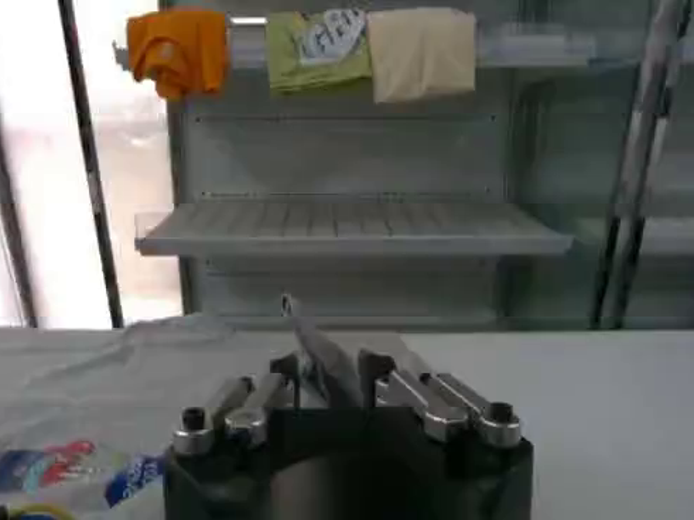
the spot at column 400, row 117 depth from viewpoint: 125 cm
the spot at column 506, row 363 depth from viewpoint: 40 cm
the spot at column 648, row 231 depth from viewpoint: 103 cm
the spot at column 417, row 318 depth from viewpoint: 139 cm
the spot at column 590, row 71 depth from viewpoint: 92 cm
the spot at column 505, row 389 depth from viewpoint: 36 cm
